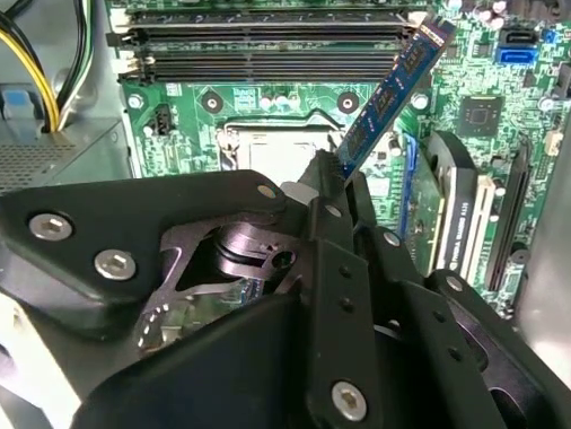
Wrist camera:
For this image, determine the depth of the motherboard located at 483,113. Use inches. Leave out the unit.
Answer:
9.4
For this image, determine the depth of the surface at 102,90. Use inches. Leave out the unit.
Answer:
10.4
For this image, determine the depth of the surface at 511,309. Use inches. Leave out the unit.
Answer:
12.0
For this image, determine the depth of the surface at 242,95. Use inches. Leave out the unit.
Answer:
9.7
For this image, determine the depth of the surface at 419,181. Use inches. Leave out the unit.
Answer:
9.1
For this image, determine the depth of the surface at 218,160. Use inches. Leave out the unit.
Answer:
10.6
